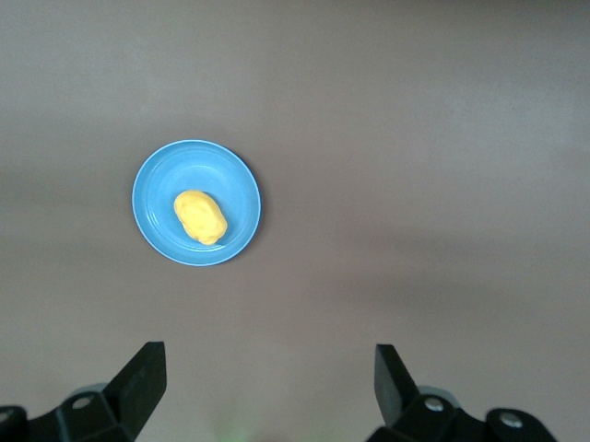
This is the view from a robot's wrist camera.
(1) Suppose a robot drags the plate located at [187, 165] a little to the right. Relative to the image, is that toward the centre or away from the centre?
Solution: toward the centre
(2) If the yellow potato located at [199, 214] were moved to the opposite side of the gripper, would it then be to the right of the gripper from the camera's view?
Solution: yes
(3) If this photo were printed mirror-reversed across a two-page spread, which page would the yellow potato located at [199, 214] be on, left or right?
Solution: right
